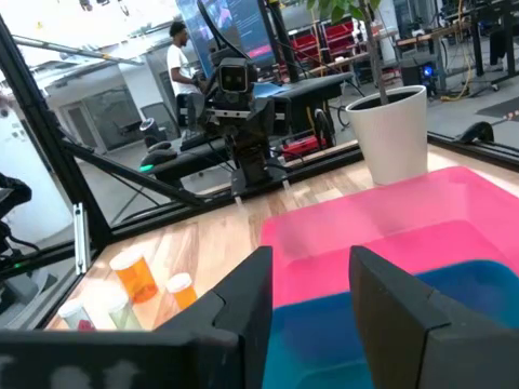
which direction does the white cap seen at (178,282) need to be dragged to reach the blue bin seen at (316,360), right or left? Right
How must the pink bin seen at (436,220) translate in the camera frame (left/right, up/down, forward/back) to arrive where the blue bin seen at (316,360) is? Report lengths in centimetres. Left: 18.1 cm, down: 11.1 cm, back: 16.5 cm
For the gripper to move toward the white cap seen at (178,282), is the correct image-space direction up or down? Down
